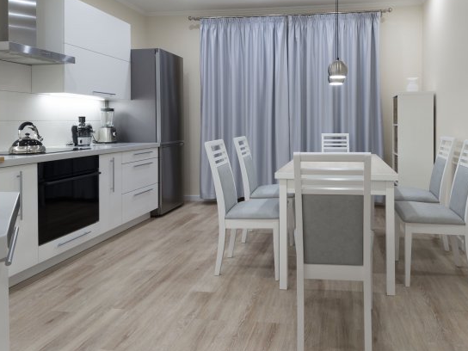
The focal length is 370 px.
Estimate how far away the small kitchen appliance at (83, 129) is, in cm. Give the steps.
Opposite edges: (82, 116), (82, 146)
Physical size ≈ 33.5 cm
Apparent size = 146 - 116 = 30 px
Depth = focal length × physical size / apparent size = 370 × 33.5 / 30 = 413.2 cm
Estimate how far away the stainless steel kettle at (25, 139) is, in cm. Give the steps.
Opposite edges: (9, 149), (45, 149)
Physical size ≈ 30.8 cm
Apparent size = 45 - 9 = 36 px
Depth = focal length × physical size / apparent size = 370 × 30.8 / 36 = 316.6 cm
